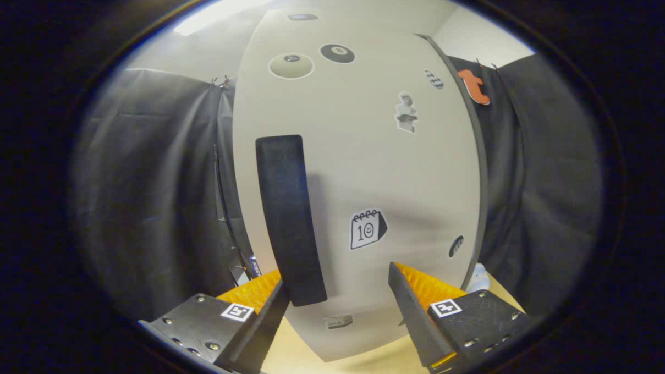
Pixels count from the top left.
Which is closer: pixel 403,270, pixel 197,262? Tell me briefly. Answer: Pixel 403,270 is the nearer one.
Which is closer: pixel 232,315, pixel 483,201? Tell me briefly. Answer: Pixel 232,315 is the nearer one.
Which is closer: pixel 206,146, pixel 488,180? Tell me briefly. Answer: Pixel 488,180 is the nearer one.
